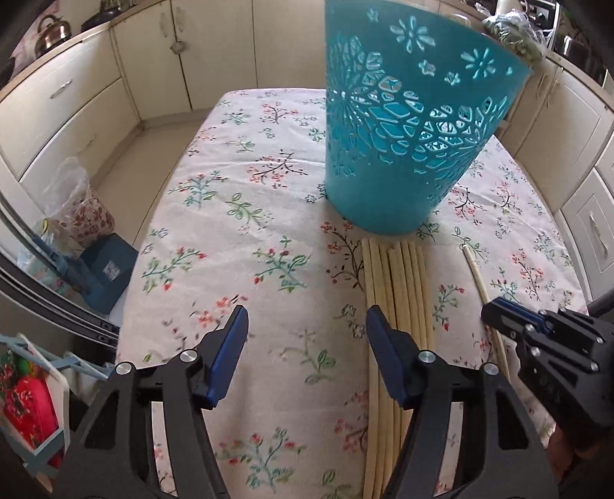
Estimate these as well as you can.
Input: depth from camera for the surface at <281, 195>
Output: Approx. 19.6 centimetres
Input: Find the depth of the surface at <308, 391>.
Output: Approx. 11.9 centimetres
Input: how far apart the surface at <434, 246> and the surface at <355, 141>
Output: Approx. 11.2 centimetres
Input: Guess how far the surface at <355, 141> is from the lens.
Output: Approx. 12.4 centimetres
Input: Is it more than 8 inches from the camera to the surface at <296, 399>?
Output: Nope
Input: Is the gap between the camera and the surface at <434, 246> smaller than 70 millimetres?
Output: Nope
